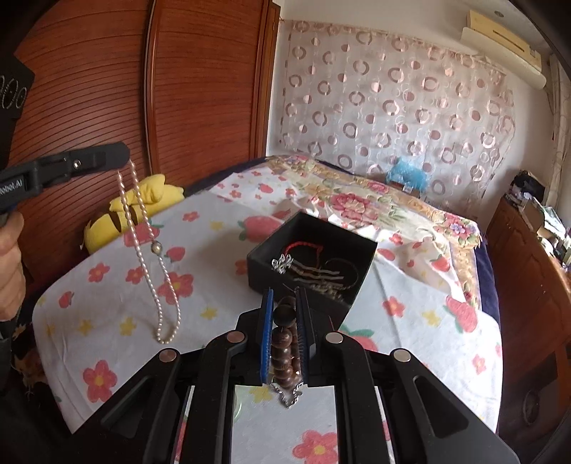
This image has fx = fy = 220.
between the spot at pixel (431, 130) and the spot at pixel (359, 358) which is further from camera -> spot at pixel (431, 130)
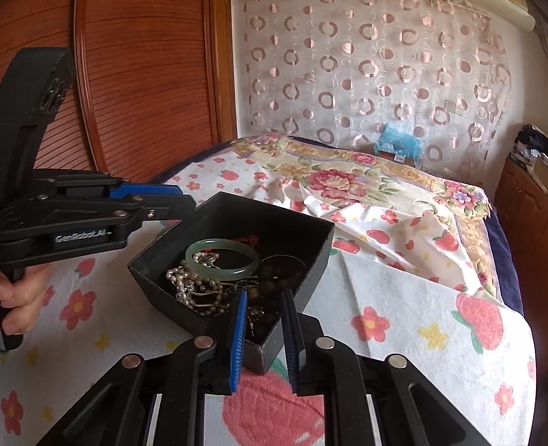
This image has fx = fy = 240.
between the spot at pixel (218, 338) and the spot at pixel (352, 65) which is further from camera -> spot at pixel (352, 65)
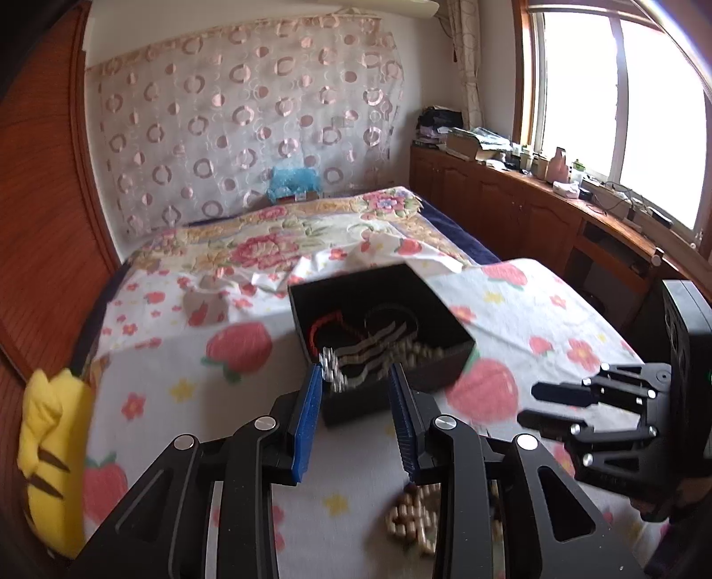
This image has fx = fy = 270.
between the spot at pixel (511, 382) and the spot at pixel (277, 210) which is further from camera -> spot at pixel (277, 210)
